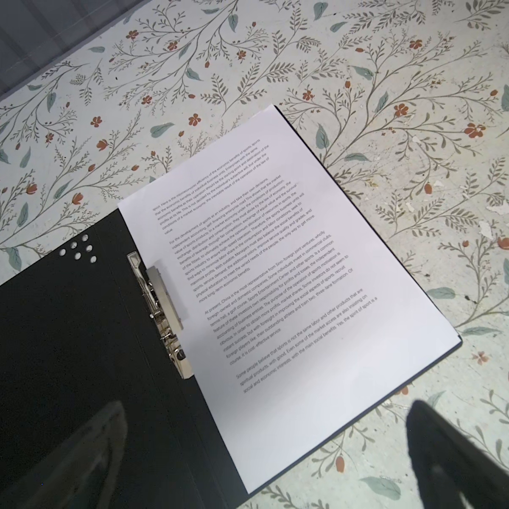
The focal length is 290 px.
Question: Which appears later when sweeping across the photo from right to left, the metal clip @ [161, 308] or the folder @ [34, 374]?
1) the folder
2) the metal clip
Answer: 1) the folder

Question: If the arm must stay on the far side of the folder @ [34, 374] from the metal clip @ [161, 308], which side of the folder @ [34, 374] should it be on, left or right?
1) left
2) right
Answer: 1) left

